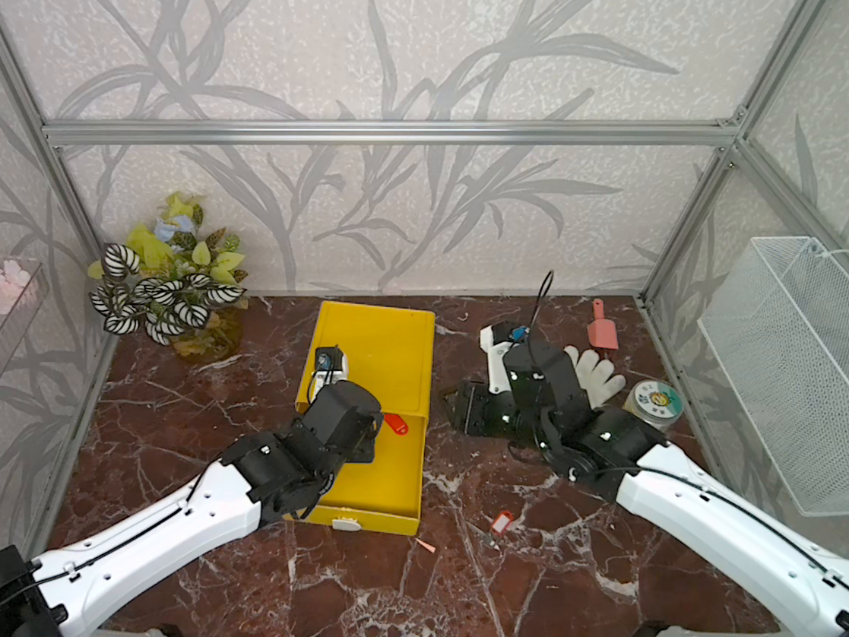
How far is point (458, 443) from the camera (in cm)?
100.3
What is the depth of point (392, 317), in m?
0.89
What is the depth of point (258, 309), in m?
1.21
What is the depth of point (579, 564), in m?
0.87
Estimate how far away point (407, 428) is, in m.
0.84
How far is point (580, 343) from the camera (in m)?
1.15
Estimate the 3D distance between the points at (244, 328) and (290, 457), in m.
0.66
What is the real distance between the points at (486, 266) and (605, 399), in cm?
37.1
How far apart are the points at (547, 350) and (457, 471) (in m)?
0.43
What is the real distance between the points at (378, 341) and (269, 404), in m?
0.31
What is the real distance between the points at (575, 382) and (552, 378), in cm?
3.5
